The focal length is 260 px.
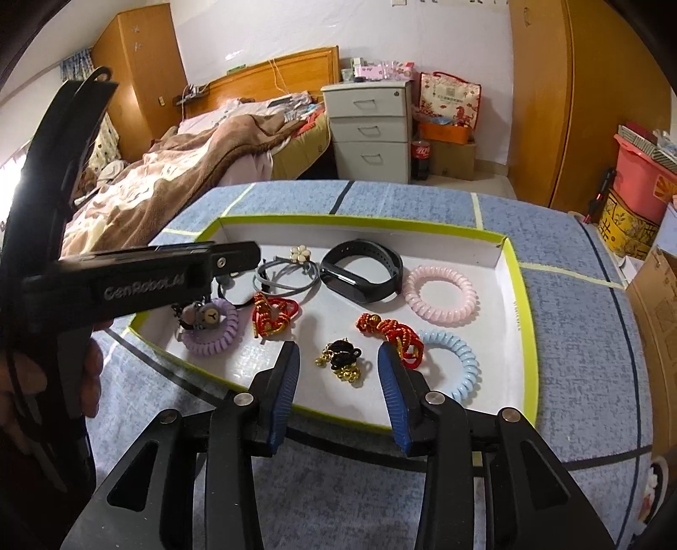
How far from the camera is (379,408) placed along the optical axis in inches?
5.27

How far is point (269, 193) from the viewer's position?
13.12 inches

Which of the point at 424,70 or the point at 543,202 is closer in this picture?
the point at 543,202

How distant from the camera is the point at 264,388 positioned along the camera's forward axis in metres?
0.08

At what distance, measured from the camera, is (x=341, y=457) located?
11.7 cm

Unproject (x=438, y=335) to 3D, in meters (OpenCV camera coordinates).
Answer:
(0.064, 0.032, 0.153)

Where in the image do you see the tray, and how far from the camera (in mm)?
(515, 273), 150 mm

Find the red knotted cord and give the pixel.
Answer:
(392, 332)

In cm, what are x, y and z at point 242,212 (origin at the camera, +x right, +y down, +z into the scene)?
(-12.2, -9.3, 31.2)

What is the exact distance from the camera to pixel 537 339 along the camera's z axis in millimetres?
142

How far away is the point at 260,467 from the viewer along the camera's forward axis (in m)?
0.12

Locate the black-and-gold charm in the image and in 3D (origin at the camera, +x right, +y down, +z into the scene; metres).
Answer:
(343, 360), at (0.004, 0.043, 0.145)

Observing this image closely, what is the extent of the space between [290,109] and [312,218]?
1.34 metres

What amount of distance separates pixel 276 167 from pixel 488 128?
129.3 centimetres

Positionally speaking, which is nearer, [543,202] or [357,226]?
[357,226]

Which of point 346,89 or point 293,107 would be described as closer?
point 346,89

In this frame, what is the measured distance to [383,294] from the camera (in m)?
0.18

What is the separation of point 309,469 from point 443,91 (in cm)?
156.6

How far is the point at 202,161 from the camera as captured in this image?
2.342ft

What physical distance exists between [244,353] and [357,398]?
0.274ft
